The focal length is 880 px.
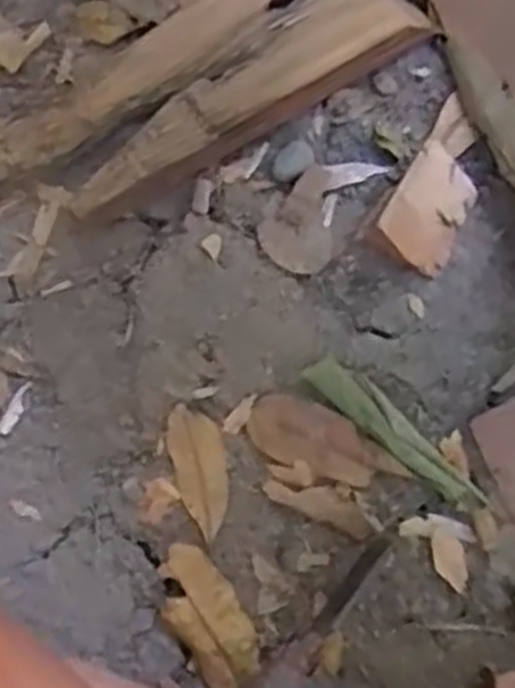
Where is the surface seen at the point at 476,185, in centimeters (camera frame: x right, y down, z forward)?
(17.3, -12.6, 70.9)

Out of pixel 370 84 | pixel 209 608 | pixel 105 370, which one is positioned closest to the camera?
pixel 209 608

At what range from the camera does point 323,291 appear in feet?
2.195

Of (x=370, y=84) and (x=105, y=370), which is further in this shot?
(x=370, y=84)

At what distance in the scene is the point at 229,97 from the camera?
0.677m

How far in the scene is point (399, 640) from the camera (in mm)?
582

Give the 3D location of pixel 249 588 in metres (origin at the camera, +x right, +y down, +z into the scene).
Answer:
(-0.006, 0.162, 0.581)

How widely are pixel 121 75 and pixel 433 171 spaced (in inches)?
10.02

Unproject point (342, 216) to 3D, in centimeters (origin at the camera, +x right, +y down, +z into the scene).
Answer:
(6.6, -10.0, 69.1)

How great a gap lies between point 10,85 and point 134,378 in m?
0.273

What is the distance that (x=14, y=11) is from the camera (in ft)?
2.386

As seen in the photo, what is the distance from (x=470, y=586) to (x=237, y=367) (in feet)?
0.711

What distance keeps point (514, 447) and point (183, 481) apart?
229 mm

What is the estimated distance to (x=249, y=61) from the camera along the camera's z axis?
0.692 meters

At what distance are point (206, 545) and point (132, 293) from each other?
7.59 inches

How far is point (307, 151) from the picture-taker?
0.696 meters

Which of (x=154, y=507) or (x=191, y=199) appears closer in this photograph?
(x=154, y=507)

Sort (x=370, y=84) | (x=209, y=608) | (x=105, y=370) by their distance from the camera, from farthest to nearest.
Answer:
1. (x=370, y=84)
2. (x=105, y=370)
3. (x=209, y=608)

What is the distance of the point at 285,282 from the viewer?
669mm

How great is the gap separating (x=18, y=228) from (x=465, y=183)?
0.348 meters

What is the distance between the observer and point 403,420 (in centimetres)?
63.0

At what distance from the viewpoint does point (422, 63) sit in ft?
2.449
